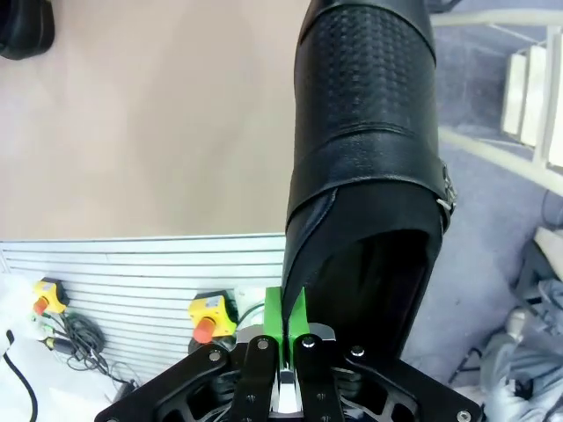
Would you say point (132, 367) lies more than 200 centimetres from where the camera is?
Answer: no
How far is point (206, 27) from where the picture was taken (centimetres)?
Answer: 30.8 centimetres
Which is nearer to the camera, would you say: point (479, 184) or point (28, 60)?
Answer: point (28, 60)
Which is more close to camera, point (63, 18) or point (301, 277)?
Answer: point (301, 277)
